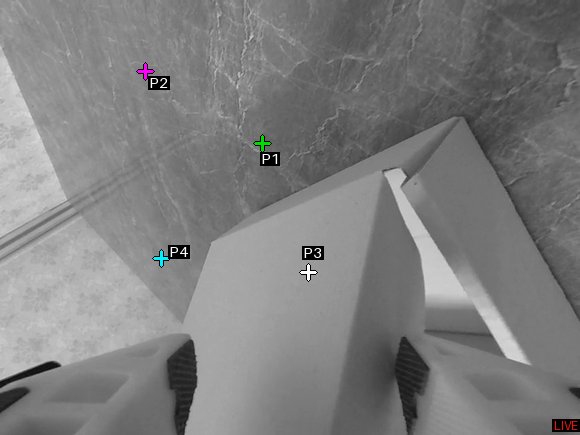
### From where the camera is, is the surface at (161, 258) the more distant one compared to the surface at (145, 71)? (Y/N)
Y

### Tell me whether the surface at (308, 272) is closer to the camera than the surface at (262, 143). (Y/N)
Y

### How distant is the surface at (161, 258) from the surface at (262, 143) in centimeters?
about 35.7 cm

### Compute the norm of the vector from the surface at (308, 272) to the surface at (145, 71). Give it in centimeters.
about 18.6 cm

